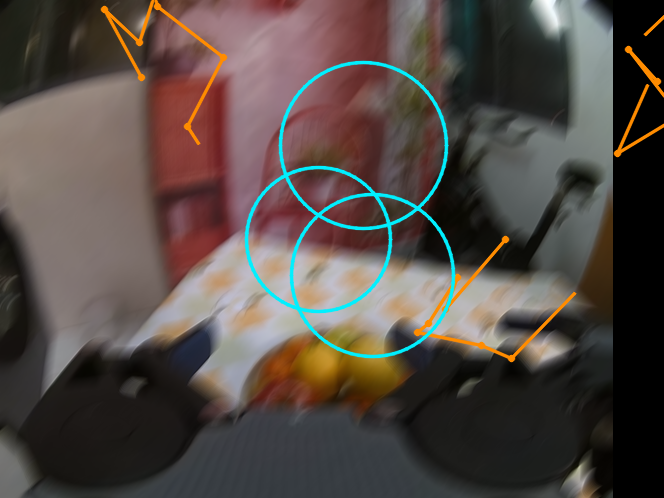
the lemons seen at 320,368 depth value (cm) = 26
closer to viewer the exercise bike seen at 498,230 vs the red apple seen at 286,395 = red apple
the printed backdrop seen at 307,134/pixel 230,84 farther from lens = printed backdrop seen at 307,134
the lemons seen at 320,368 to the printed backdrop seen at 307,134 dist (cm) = 79
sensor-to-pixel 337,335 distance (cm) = 32
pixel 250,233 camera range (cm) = 92
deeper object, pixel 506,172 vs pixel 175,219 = pixel 506,172
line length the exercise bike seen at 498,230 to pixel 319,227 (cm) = 81
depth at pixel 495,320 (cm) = 42
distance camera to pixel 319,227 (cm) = 106
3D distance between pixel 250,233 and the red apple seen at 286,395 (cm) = 73
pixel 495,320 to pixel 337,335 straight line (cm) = 32
